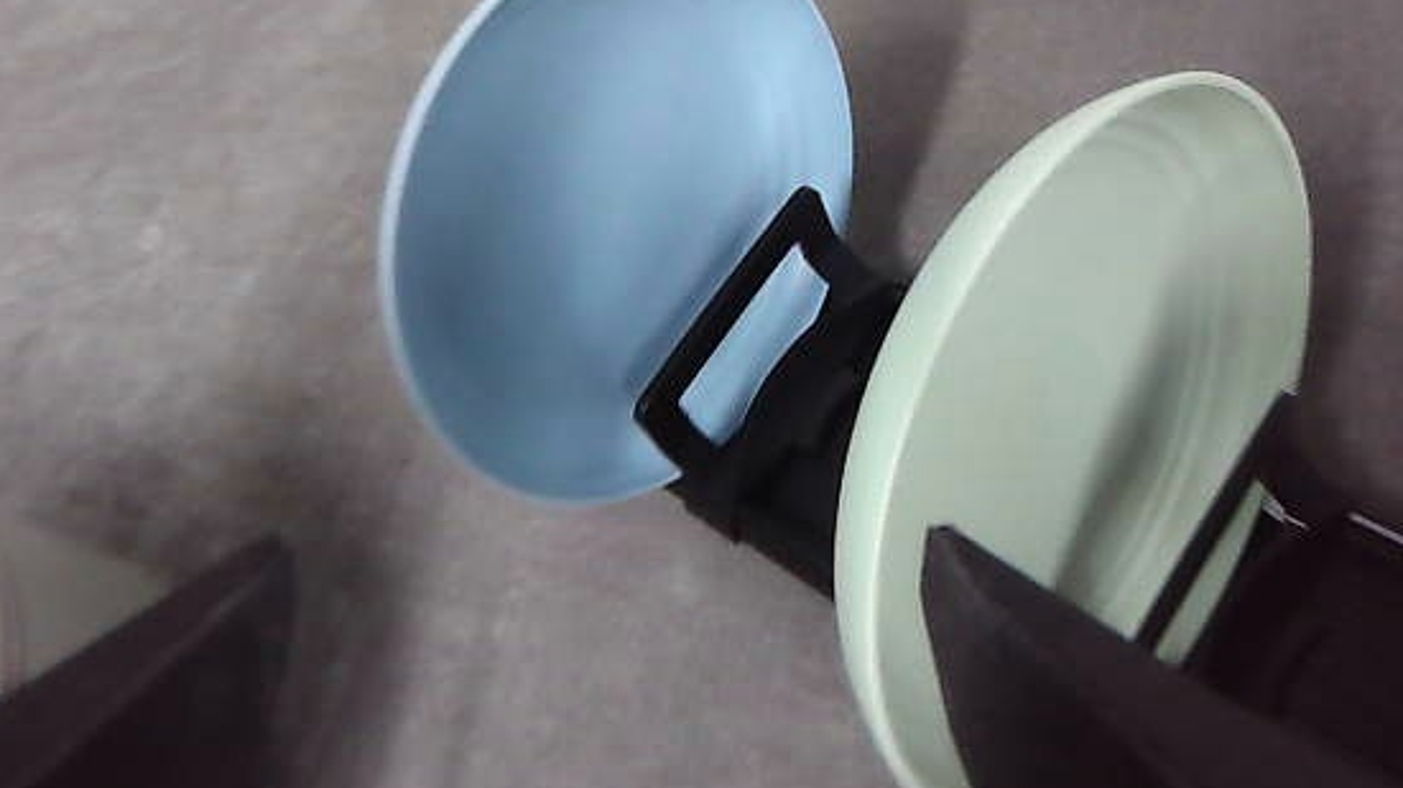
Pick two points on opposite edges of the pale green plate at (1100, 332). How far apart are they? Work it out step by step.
True size ≈ 18.5 cm
Edges: (860, 700), (1259, 99)
Size in the image = √((1259 - 860)² + (700 - 99)²) = 721 px
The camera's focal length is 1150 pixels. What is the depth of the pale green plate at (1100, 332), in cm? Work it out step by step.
Distance = focal length × true size / size in the image = 1150 × 18.5 / 721 = 29.5 cm
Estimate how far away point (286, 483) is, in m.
0.523
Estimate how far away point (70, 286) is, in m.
0.641
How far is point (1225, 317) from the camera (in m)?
0.349
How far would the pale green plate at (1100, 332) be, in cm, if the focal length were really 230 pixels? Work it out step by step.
Distance = focal length × true size / size in the image = 230 × 18.5 / 721 = 5.9 cm
